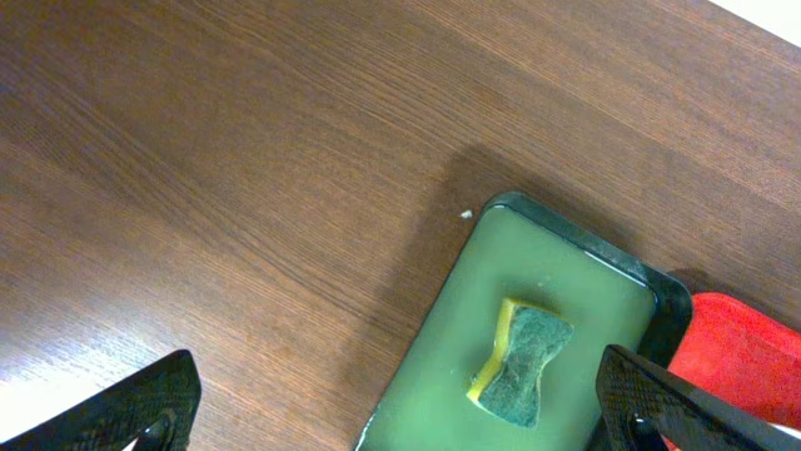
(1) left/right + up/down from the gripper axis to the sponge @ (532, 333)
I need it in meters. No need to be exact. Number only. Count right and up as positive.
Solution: (0.11, -0.15)
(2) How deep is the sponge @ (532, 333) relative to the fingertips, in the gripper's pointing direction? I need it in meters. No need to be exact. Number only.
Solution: 0.19
